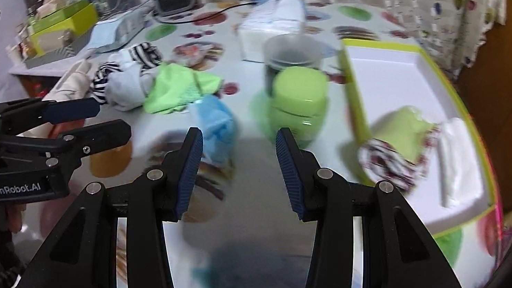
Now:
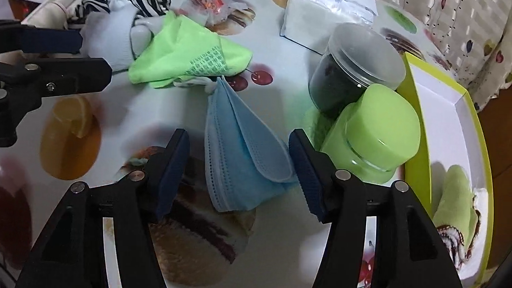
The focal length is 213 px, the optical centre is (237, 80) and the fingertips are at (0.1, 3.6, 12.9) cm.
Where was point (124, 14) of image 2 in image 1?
[132, 70]
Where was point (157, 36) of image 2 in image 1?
[157, 79]
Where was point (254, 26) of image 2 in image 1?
[223, 59]
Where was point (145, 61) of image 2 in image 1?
[153, 97]
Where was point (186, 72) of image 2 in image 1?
[178, 104]
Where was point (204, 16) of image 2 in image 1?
[186, 60]
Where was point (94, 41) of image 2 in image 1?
[117, 91]
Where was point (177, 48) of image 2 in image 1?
[172, 86]
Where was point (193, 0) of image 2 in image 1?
[176, 52]
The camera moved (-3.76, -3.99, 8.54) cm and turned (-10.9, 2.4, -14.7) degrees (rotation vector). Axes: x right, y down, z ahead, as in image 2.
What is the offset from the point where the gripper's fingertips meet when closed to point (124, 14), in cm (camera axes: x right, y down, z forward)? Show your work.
Same point in image 1: (132, 70)
Lens distortion: too large to triangulate
Depth: about 15.1 cm
Right of the camera: about -9.3 cm
Down from the camera: about -5.4 cm
From the fingertips = (right, down, depth) - fingertips = (-9.3, -5.4, 15.1) - (0.1, 3.6, 12.9) = (-9.4, -9.0, 2.2) cm
Between the fingers? no
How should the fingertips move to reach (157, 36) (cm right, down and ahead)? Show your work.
Same point in image 1: (157, 79)
Lens distortion: too large to triangulate
Depth: about 16.1 cm
Right of the camera: about -6.5 cm
Down from the camera: about -3.6 cm
From the fingertips = (right, down, depth) - fingertips = (-6.5, -3.6, 16.1) - (0.1, 3.6, 12.9) = (-6.6, -7.2, 3.2) cm
Between the fingers? no
